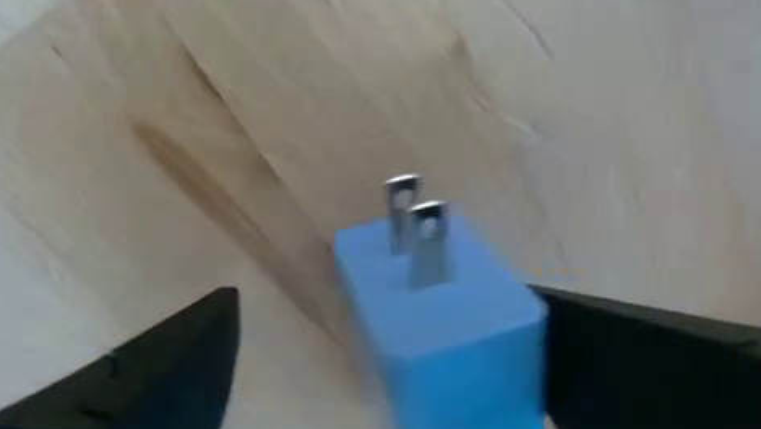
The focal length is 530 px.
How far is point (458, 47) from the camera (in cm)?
10.7
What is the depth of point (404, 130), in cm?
11.2
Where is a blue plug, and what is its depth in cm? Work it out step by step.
Location: (447, 335)
Endpoints: (382, 371), (545, 322)
Apparent span = sqrt((545 - 382)^2 + (371 - 322)^2) = 170 px
Real span ≈ 2.6 cm
Distance = focal length * real span / apparent span = 530 * 2.6 / 170 = 8.1 cm
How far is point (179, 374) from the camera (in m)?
0.075
